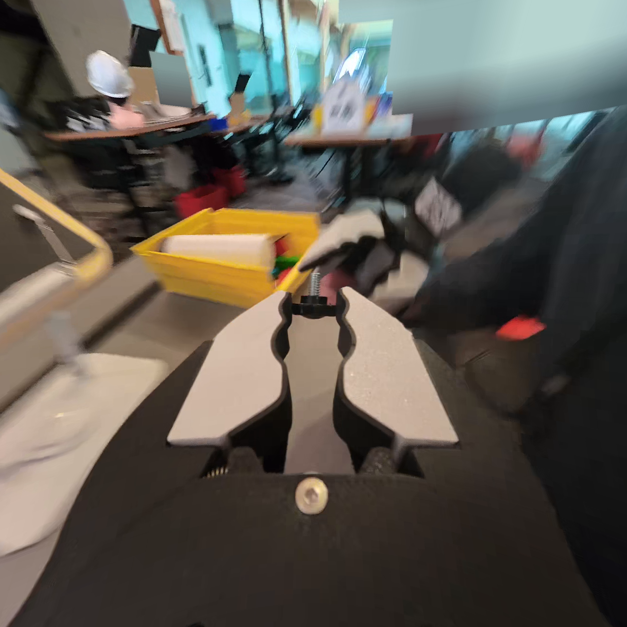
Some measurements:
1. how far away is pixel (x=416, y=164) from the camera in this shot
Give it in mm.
Roughly 2126 millimeters
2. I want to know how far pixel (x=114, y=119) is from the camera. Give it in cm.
Roughly 186.2 centimeters
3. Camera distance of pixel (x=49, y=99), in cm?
Roughly 485.1 centimeters
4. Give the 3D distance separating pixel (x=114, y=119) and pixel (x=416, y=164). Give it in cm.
Roughly 226.3 centimeters
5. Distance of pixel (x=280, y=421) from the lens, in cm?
Roughly 7.2 centimeters
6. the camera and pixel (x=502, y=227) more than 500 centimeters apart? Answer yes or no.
No
